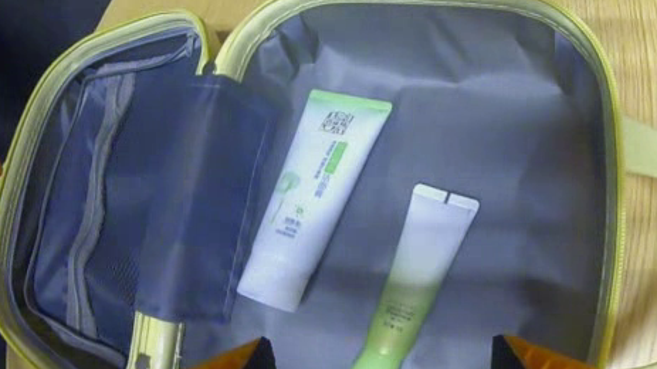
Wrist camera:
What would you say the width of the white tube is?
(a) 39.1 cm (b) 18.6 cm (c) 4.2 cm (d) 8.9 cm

c

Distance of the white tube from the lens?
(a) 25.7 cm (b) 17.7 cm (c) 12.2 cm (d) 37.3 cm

a

